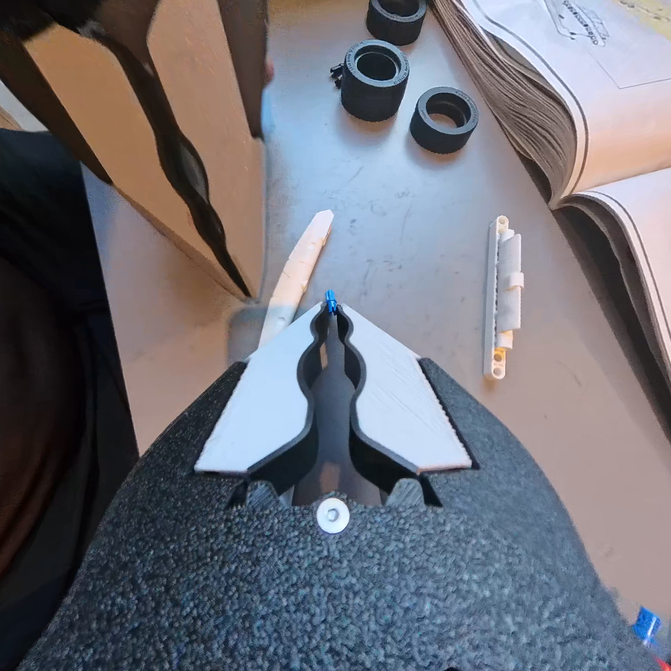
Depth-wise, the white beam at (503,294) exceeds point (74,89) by 2.6 inches.
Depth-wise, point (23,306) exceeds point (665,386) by 1.9 inches.
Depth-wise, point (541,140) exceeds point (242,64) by 3.7 inches.
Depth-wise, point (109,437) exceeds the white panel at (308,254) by 2.0 inches.
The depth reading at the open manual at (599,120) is 6.5 inches.
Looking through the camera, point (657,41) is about 7.4 inches away.
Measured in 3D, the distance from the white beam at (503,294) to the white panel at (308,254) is 4.4 inches.
